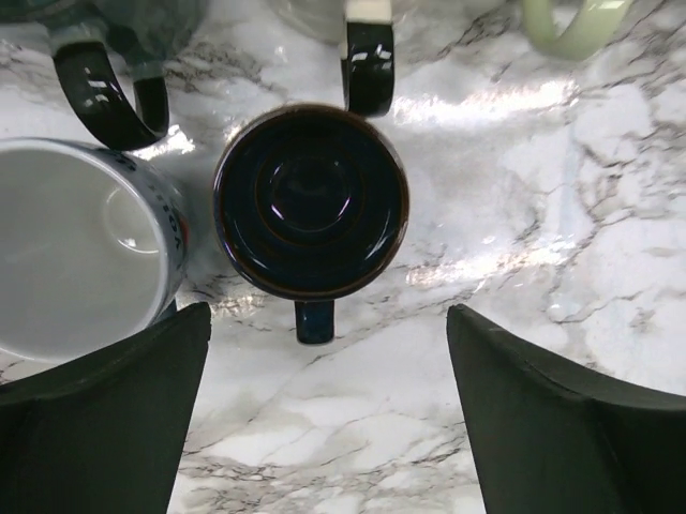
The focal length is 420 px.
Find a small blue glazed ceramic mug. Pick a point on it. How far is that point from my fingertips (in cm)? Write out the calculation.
Where the fingertips would meet: pixel (327, 315), depth ≈ 14.9 cm
Small blue glazed ceramic mug: pixel (313, 195), depth ≈ 19.6 cm
Ahead = object depth - fingertip depth = 19.6 - 14.9 = 4.7 cm
Right of the fingertips ≈ -0.9 cm
Down from the fingertips ≈ -5.0 cm
Distance = √(ahead² + right² + down²) = √(4.7² + (-0.9)² + (-5.0)²) = 6.9 cm
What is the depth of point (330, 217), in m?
0.195
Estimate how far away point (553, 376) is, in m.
0.083
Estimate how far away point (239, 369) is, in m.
0.230
